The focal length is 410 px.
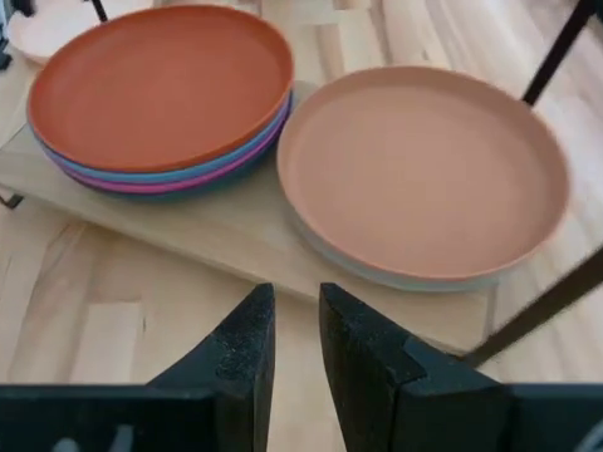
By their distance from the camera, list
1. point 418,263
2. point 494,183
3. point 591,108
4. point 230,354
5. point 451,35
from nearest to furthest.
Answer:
point 230,354 < point 418,263 < point 494,183 < point 591,108 < point 451,35

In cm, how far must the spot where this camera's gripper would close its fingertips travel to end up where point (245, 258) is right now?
17.2

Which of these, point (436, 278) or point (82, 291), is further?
point (82, 291)

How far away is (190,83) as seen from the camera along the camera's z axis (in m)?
0.32

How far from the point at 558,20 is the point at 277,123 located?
0.41 metres

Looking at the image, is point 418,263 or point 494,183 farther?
point 494,183

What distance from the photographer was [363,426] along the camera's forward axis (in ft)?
0.26

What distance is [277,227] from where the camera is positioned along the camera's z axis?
0.29 metres

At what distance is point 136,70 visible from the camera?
0.33 meters

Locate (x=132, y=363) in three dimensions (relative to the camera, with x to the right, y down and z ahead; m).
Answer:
(-0.121, 0.098, 0.280)

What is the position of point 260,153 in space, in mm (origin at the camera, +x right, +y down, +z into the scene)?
(-29, -50, 284)

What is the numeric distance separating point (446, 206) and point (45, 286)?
315 millimetres

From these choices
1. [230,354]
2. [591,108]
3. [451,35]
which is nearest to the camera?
[230,354]

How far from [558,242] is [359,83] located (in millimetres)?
200

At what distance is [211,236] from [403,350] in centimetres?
23.2

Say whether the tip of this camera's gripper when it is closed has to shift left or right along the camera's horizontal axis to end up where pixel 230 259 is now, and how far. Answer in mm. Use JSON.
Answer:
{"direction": "left", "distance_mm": 49}

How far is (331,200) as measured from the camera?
0.975 feet

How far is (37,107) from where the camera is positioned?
10.87 inches

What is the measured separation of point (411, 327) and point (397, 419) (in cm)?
19.5

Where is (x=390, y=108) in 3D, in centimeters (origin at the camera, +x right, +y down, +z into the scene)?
(7.2, -9.7, 34.4)

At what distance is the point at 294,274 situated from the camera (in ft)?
0.89

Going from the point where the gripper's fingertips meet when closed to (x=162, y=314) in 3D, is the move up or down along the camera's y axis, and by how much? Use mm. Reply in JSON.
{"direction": "down", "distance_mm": 48}

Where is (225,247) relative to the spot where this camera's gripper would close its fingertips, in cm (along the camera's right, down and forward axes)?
(-5.4, -0.4, 17.2)

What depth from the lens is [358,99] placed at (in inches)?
13.29

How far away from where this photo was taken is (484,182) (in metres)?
0.31

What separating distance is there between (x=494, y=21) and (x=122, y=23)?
1.355 ft
